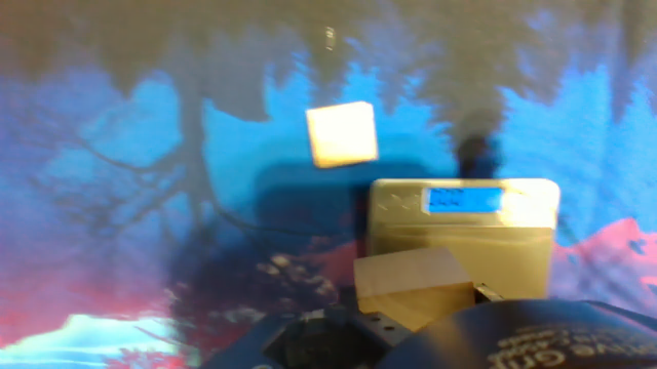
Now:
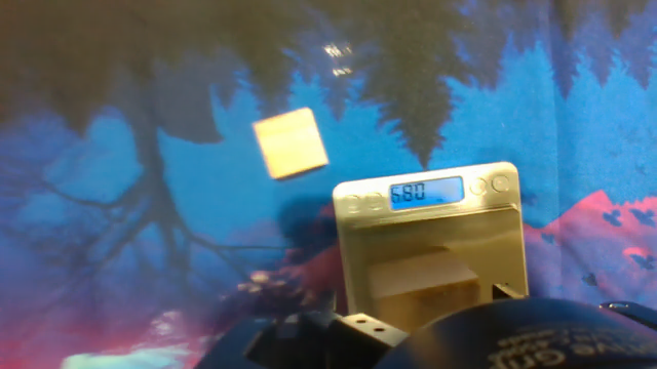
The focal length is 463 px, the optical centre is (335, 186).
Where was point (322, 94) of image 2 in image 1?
[378, 88]
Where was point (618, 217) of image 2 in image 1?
[643, 246]
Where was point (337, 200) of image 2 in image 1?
[373, 196]
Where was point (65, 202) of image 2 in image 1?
[96, 160]
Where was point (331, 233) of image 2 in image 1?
[360, 227]
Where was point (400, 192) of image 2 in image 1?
[438, 195]
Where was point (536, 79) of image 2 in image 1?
[591, 102]
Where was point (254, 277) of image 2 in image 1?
[274, 259]
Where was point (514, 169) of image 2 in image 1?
[556, 187]
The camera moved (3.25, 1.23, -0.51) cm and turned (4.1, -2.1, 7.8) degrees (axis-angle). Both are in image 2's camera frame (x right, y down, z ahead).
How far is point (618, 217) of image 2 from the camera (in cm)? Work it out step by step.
Match in image 1: (643, 246)
Lens distortion: small
With the camera's turn undone = (643, 246) rotated by (-4.1, 2.1, -7.8) degrees = (679, 237)
Shift in x = 679 - 618 = 61 px
Pixels from centre = 679 - 335 = 344 px
Depth = (focal length · move right - pixels from centre · move ahead) / shift = (463 · 3.25 - 344 · (-0.51)) / 61 = (1504.75 - (-175.44)) / 61 = 1680.19 / 61 = 27.5 cm
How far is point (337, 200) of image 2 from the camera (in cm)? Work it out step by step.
Match in image 1: (373, 196)
Lens distortion: small
With the camera's turn undone = (373, 196) rotated by (-4.1, 2.1, -7.8) degrees = (394, 223)
Shift in x = 394 - 337 = 57 px
Pixels from centre = 394 - 335 = 59 px
Depth = (focal length · move right - pixels from centre · move ahead) / shift = (463 · 3.25 - 59 · (-0.51)) / 57 = (1504.75 - (-30.09)) / 57 = 1534.84 / 57 = 26.9 cm
